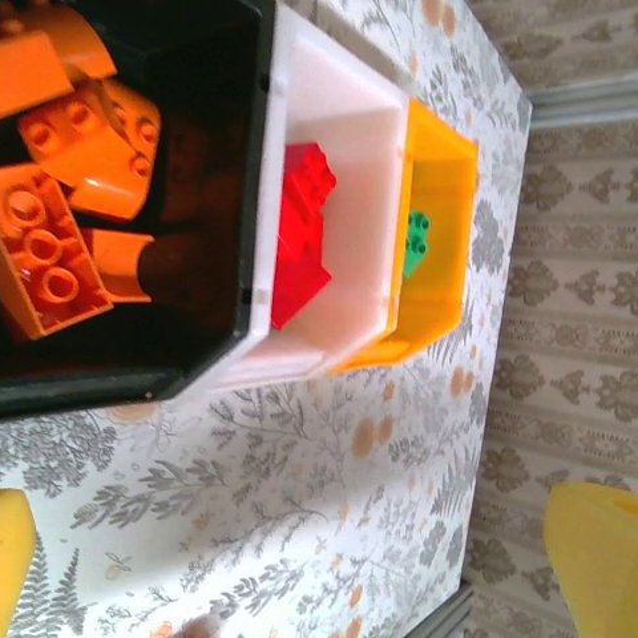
Prompt: In order to align with the yellow bin at [440, 166], should the arm translate left or right? Answer in JSON.
Response: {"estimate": "right"}

Prompt: Within 3 centimeters, is the end effector aimed at the white container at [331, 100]? Answer in JSON.
Response: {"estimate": false}

Prompt: From the wrist camera, does the red lego at [302, 275] show up left or right of the gripper? Answer in JSON.
Response: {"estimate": "right"}

Prompt: Let me know the depth of the white container. Give it in centimetres. Answer in JSON.
Response: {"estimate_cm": 29.2}

Prompt: How far up or down in the gripper frame must the TCP shift to be aligned with the yellow bin at [440, 166]? Give it in centimetres. Answer in JSON. Count up as positive.
Response: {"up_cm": 0.4}

